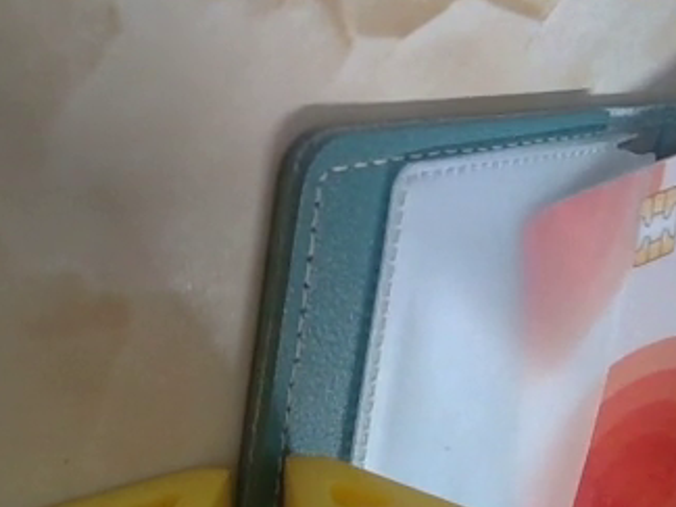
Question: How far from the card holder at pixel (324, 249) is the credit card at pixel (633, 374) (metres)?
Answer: Roughly 0.072 metres

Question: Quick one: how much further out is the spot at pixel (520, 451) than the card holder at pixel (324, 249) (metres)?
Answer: Roughly 0.039 metres

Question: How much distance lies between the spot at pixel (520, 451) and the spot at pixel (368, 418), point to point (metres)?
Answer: Roughly 0.035 metres

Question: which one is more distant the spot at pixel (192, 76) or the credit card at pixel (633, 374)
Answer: The credit card at pixel (633, 374)

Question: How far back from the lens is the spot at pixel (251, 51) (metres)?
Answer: Roughly 0.073 metres

